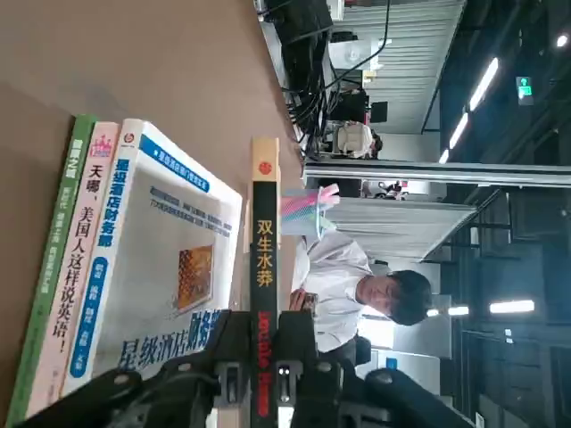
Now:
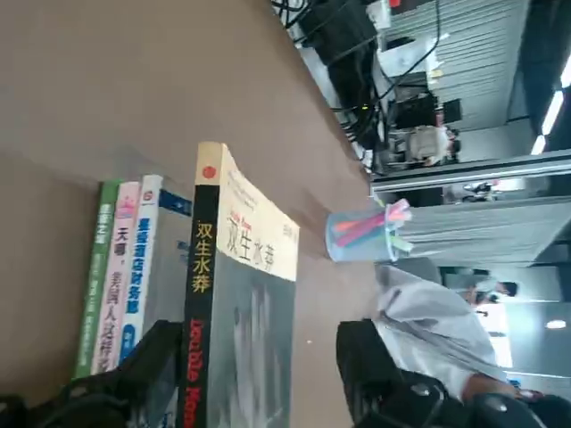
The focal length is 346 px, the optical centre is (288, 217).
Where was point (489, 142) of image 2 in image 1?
[405, 147]
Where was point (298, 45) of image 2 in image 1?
[260, 18]
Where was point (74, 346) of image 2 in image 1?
[35, 274]
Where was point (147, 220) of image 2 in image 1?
[126, 161]
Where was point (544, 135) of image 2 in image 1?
[449, 149]
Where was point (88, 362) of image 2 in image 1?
[51, 290]
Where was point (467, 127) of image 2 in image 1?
[389, 129]
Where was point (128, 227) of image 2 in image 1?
[104, 166]
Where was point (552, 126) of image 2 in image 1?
[456, 142]
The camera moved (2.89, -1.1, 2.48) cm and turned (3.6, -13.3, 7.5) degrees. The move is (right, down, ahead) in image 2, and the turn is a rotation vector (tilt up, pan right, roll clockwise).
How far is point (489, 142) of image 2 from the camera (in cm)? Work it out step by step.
Same point in image 1: (405, 147)
Lens distortion: small
Without the rotation = (405, 147) rotated by (-3.6, 13.3, -7.5) degrees = (491, 141)
Disparity in x = 491 - 489 = 2 px, too small to triangulate
Estimated depth: about 541.7 cm
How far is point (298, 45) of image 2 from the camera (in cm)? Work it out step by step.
Same point in image 1: (260, 18)
Lens distortion: small
Without the rotation = (260, 18) rotated by (-3.6, 13.3, -7.5) degrees = (316, 46)
Disparity in x = 316 - 298 = 18 px
Pixels from centre = 316 - 288 = 28 px
Depth = (focal length * move right - pixels from centre * move ahead) / disparity = (346 * 2.89 - 28 * 2.48) / 18 = (999.94 - 69.44) / 18 = 930.5 / 18 = 51.7 cm
